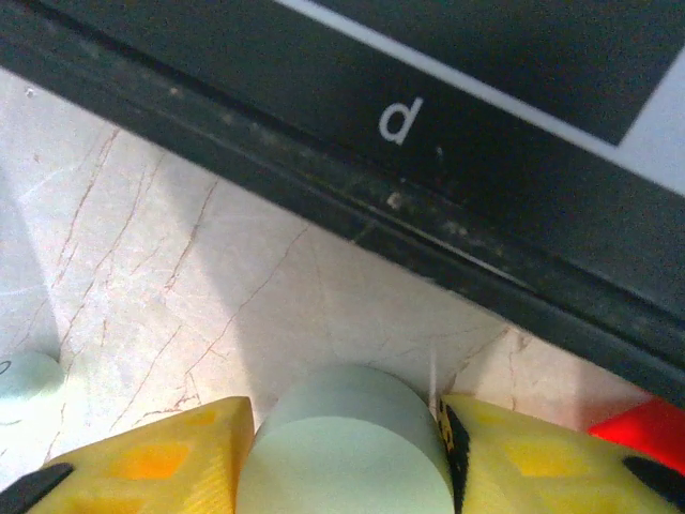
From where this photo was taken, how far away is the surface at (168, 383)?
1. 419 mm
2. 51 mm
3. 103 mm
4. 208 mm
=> 3
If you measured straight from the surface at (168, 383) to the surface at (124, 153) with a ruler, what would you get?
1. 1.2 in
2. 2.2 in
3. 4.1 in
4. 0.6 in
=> 2
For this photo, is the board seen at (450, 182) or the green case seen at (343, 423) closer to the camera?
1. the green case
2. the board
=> 2
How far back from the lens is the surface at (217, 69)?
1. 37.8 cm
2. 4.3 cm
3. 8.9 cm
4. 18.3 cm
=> 2
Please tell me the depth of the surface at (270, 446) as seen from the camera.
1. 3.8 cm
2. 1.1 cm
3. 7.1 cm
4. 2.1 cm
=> 3
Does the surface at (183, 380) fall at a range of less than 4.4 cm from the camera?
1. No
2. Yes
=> 1
